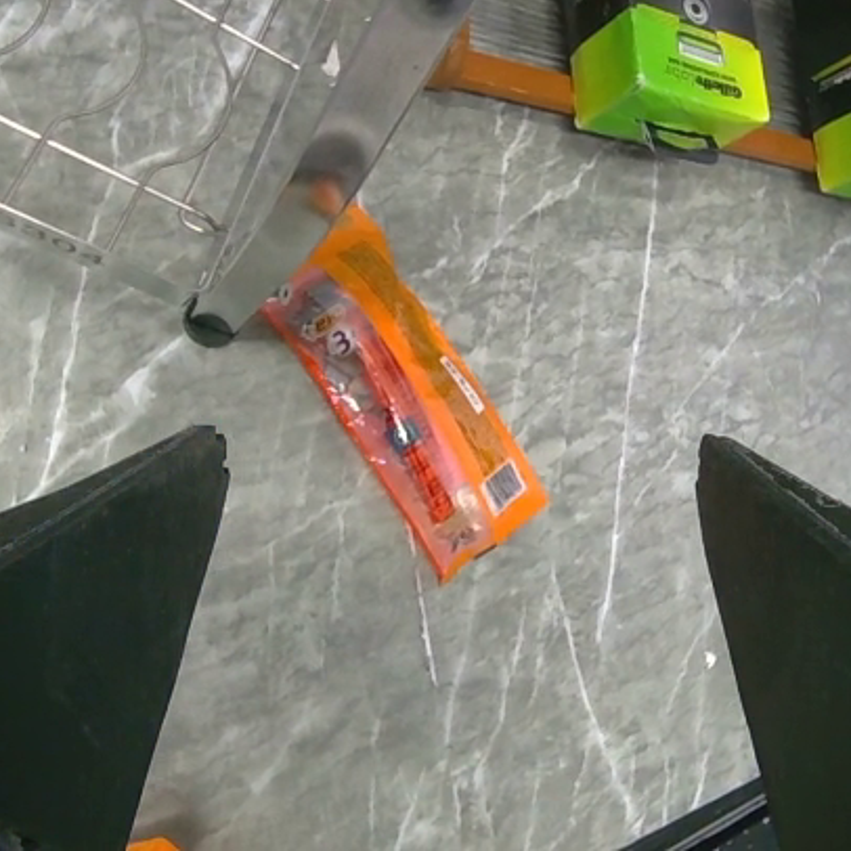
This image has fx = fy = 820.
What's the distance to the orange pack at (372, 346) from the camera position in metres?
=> 0.374 m
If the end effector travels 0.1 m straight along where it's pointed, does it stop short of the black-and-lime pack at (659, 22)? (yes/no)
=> Yes
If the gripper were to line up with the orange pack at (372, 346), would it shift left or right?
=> Left
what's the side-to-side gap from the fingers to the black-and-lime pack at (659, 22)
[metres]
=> Right: 0.089 m
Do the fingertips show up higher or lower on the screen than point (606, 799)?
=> Higher
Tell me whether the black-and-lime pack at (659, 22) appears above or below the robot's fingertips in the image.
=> Above
